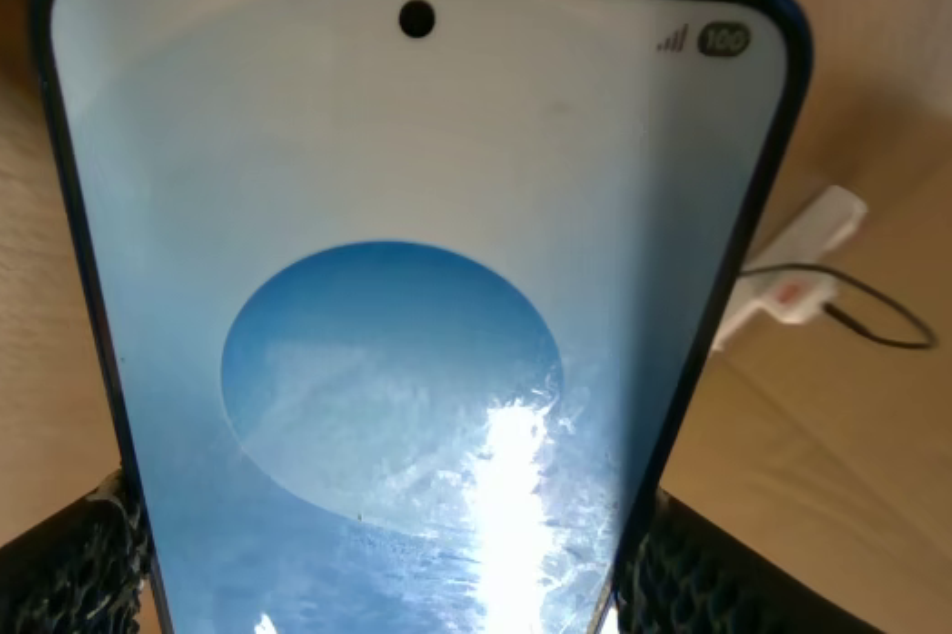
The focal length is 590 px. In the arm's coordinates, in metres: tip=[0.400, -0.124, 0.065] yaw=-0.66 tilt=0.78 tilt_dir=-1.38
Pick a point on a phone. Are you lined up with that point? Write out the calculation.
Phone: pixel (416, 180)
Spot straight below the gripper: (385, 516)
Offset right in the image ≈ 0.015 m
Offset up in the image ≈ 0.054 m
Image right, in the arm's axes = (cos(yaw), sin(yaw)) = (cos(-0.66), sin(-0.66)) = (0.790, -0.613)
Image up, in the arm's axes = (-sin(yaw), cos(yaw)) = (0.613, 0.790)
Move = offset right * image right + offset up * image up = 0.015 * (0.790, -0.613) + 0.054 * (0.613, 0.790) = (0.045, 0.033) m
Goal = tip + move = (0.400, -0.124) + (0.045, 0.033) = (0.445, -0.091) m
Length of the move = sqrt(0.045^2 + 0.033^2) = 0.056 m
Lined up (within 0.02 m)? 0.056 >= 0.02, so no
